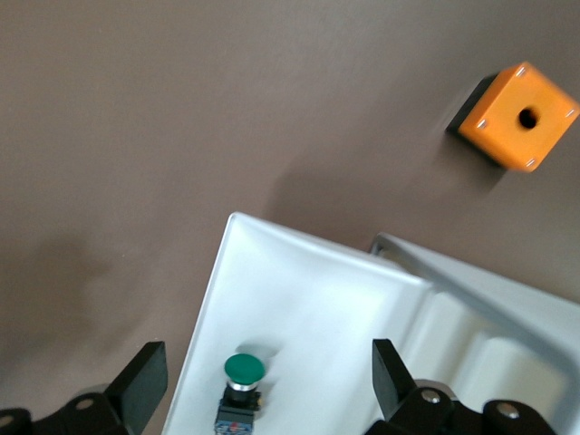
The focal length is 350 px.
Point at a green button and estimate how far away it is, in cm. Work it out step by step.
Pixel: (245, 369)
Edge pixels: (225, 369), (264, 369)
Size in pixels = 264 − 225 = 39 px
Actual size ≈ 3.5 cm
Depth = focal length × actual size ÷ size in pixels = 350 × 3.5 ÷ 39 = 31.4 cm
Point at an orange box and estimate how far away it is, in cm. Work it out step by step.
Pixel: (517, 113)
Edge pixels: (477, 88), (552, 147)
Size in pixels = √((552 − 477)² + (147 − 88)²) = 95 px
Actual size ≈ 9.8 cm
Depth = focal length × actual size ÷ size in pixels = 350 × 9.8 ÷ 95 = 36.1 cm
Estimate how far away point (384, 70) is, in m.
0.38
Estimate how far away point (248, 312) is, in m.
0.33
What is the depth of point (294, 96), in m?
0.38
